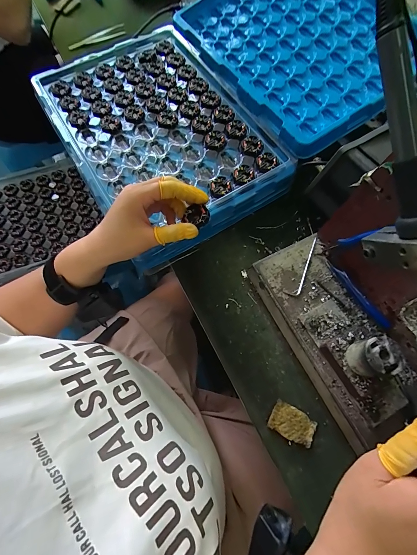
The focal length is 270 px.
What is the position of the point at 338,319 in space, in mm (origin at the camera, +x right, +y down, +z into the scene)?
(152, 49, 322)

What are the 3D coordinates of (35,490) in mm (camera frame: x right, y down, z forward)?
(-113, 139, 178)

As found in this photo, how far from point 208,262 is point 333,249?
0.17 metres

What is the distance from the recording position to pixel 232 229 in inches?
17.02

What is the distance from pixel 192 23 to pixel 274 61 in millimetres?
170

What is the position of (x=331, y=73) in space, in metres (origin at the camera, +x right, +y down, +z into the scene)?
(0.188, -0.311, 0.415)

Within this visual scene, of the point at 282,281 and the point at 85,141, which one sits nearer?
the point at 282,281

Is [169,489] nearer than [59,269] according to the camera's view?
Yes

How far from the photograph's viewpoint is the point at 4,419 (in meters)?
0.19

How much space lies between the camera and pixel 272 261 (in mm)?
358

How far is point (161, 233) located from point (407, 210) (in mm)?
211

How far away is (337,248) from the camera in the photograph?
1.083 feet

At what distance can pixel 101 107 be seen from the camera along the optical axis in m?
0.43

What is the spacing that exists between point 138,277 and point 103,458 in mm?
742

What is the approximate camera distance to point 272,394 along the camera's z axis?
34.9cm

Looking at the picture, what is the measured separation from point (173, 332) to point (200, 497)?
382 mm

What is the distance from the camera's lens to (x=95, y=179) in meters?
0.39

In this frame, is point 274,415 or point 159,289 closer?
point 274,415

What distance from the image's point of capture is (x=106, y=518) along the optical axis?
192mm

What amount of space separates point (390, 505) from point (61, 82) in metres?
0.67

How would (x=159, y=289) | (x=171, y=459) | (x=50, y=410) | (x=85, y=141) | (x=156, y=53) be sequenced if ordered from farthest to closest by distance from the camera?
(x=159, y=289), (x=156, y=53), (x=85, y=141), (x=171, y=459), (x=50, y=410)

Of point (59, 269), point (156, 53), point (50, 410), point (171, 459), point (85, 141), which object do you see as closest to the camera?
point (50, 410)

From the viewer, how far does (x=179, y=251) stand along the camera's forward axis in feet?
1.28
